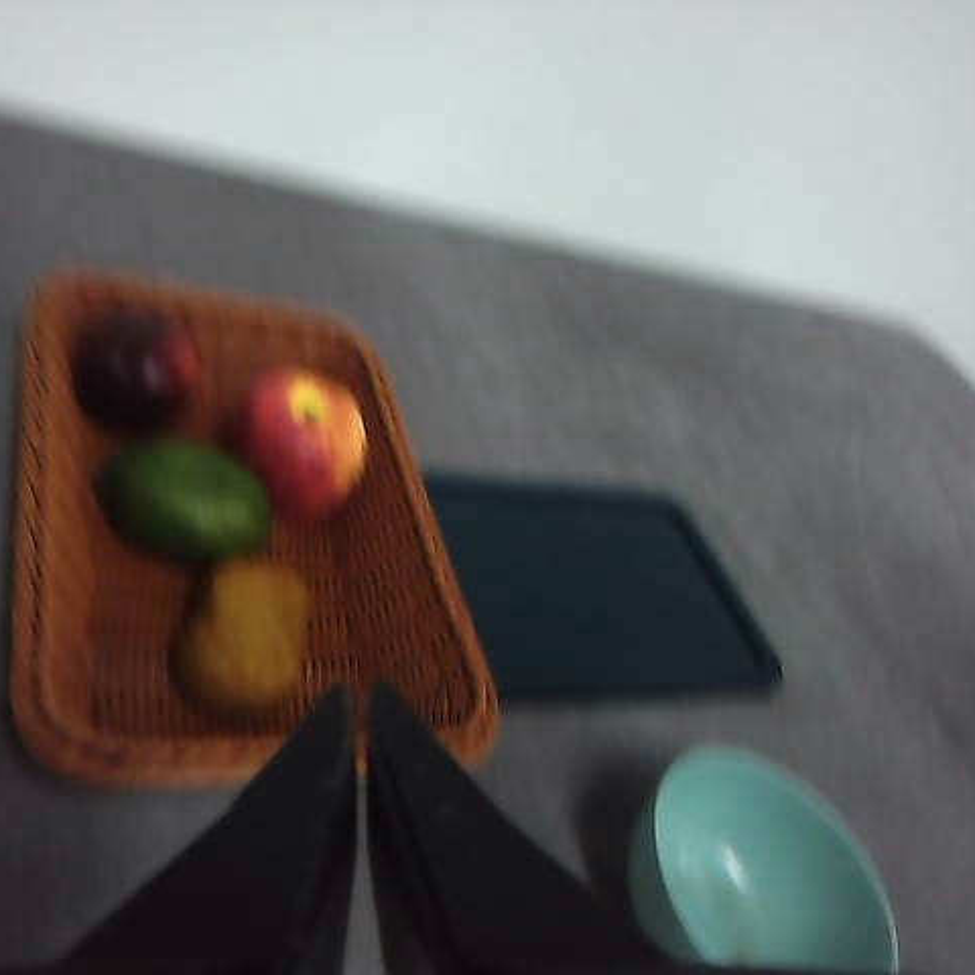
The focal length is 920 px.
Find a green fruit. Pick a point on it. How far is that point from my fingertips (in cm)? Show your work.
Where the fingertips would meet: pixel (370, 710), depth ≈ 12.3 cm
Green fruit: pixel (185, 498), depth ≈ 41.8 cm
Ahead = object depth - fingertip depth = 41.8 - 12.3 = 29.5 cm
Right of the fingertips ≈ -8.1 cm
Down from the fingertips ≈ -2.5 cm
Straight-line distance = sqrt(ahead^2 + right^2 + down^2) = sqrt(29.5^2 + (-8.1)^2 + (-2.5)^2) = 30.7 cm
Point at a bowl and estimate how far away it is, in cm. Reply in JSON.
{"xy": [756, 866], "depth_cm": 45.1}
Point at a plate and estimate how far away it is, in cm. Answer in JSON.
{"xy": [602, 588], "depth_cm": 57.3}
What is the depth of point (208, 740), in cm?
38.8
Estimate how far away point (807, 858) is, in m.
0.440
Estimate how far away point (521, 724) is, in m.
0.478
